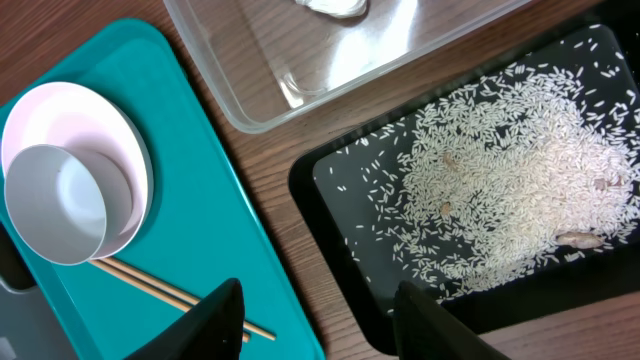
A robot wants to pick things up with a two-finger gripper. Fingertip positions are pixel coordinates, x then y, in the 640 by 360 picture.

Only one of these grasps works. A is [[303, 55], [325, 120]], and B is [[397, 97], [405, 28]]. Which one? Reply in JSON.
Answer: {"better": "B", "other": "off_balance"}

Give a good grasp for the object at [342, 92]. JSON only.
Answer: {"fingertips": [[363, 61], [377, 94]]}

